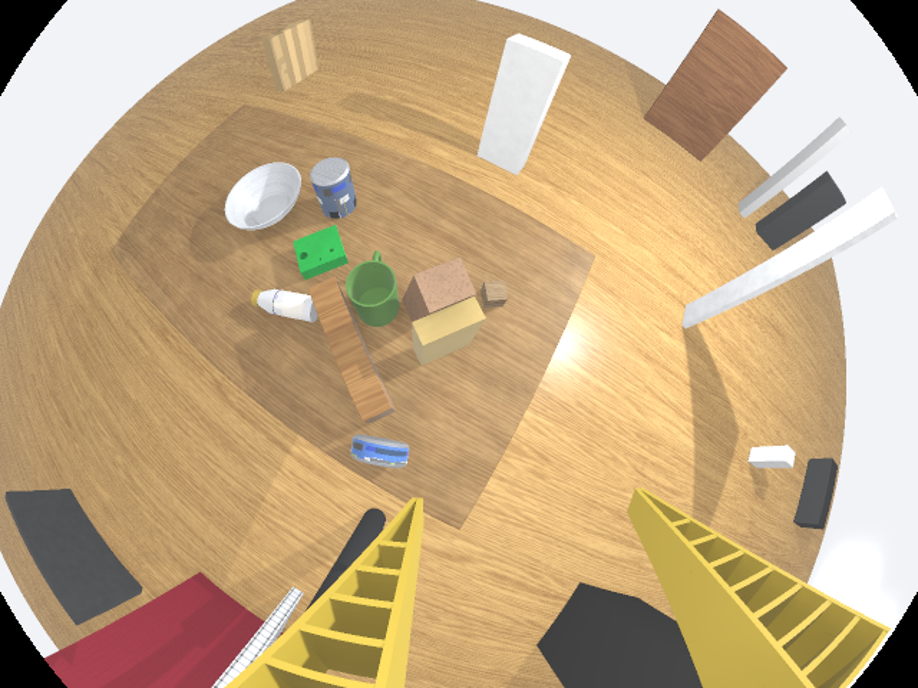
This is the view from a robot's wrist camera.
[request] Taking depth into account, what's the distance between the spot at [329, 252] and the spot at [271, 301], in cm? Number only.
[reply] 13
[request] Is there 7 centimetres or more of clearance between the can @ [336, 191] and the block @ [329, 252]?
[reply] no
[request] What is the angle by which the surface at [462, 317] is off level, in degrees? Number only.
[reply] 1
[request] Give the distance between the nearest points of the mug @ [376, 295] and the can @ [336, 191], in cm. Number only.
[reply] 14
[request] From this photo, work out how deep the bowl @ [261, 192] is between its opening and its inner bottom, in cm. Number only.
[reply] 6
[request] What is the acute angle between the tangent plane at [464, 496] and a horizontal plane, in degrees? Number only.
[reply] 0
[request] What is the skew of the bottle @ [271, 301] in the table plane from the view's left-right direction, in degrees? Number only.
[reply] 10
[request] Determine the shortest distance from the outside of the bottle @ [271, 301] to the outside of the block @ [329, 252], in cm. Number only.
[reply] 4
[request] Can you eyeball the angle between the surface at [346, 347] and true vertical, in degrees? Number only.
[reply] 90
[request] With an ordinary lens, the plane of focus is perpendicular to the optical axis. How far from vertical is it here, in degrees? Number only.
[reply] 74
